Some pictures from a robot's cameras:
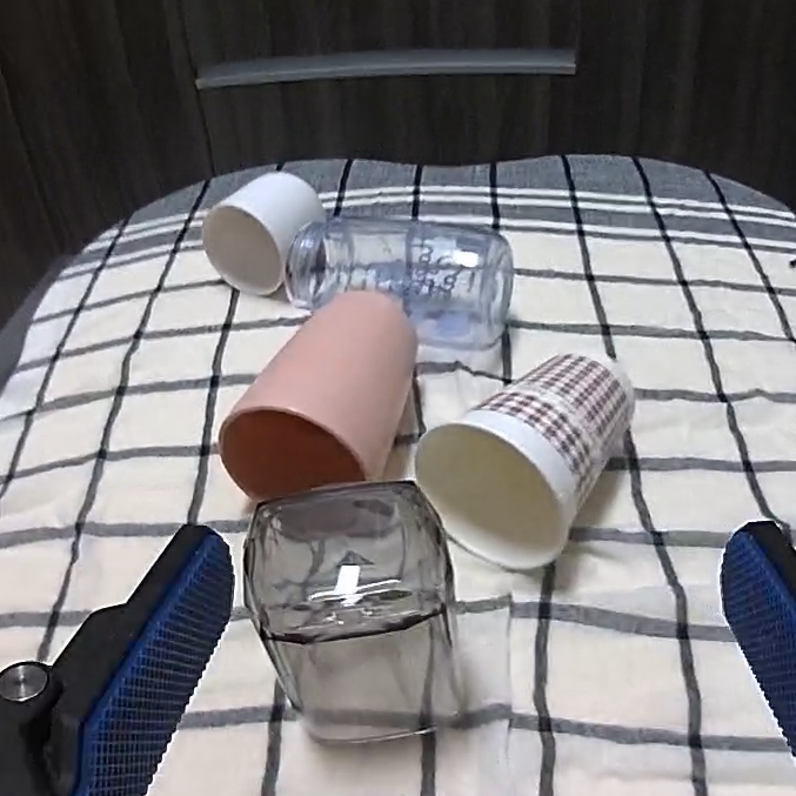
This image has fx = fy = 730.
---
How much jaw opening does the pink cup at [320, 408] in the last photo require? Around 7.0cm.
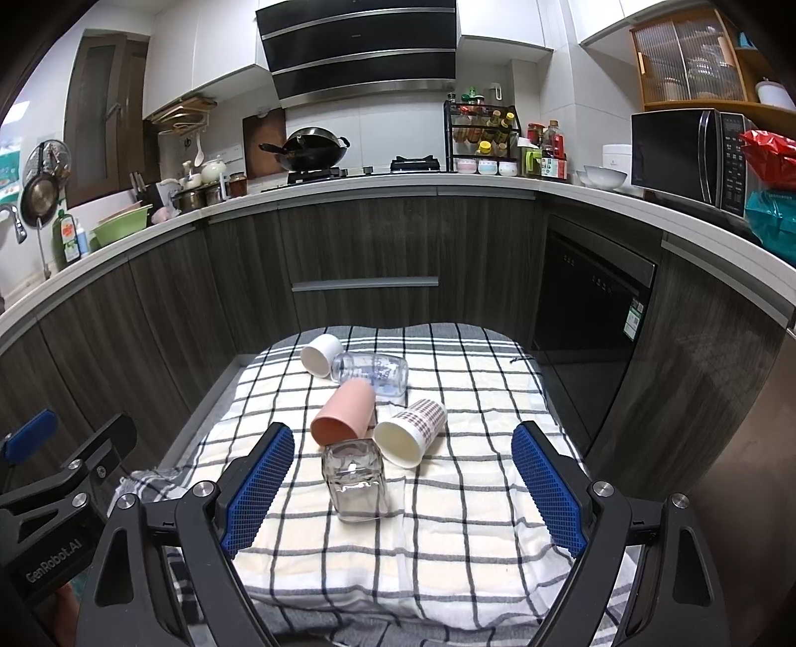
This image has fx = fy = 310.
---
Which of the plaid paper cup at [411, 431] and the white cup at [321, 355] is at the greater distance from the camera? The white cup.
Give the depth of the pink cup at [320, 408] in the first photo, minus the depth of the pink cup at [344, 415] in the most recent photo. -9.7cm.
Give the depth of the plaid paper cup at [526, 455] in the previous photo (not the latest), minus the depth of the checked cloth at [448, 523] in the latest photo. -4.3cm.
